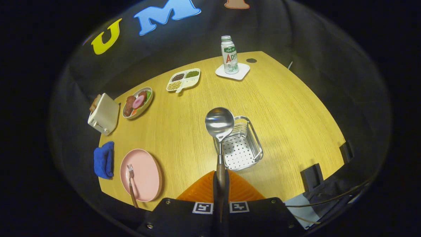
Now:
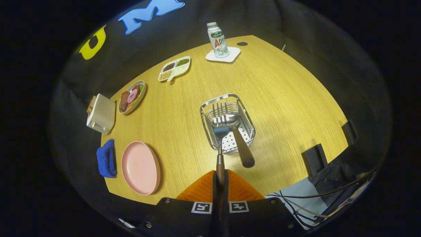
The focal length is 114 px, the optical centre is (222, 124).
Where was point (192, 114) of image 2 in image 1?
[199, 129]
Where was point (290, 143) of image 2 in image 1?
[290, 162]
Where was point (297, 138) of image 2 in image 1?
[297, 158]
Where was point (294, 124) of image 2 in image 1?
[295, 145]
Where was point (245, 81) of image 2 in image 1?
[252, 100]
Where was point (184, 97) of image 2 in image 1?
[192, 111]
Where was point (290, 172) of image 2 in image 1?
[288, 188]
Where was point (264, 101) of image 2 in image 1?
[270, 122]
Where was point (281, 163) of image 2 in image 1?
[280, 181]
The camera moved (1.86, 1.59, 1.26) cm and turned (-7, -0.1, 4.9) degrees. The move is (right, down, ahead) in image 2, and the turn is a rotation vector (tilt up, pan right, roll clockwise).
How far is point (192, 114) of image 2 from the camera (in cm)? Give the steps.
Match in image 1: (199, 129)
Lens distortion: small
With the camera's turn undone = (199, 129) rotated by (7, 0.1, -4.9) degrees = (199, 117)
Parallax in x = 199 − 192 = 7 px, too small to triangulate
Depth ≈ 32.4 cm
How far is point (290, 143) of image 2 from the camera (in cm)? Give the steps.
Match in image 1: (290, 162)
Lens distortion: too large to triangulate
Depth ≈ 23.4 cm
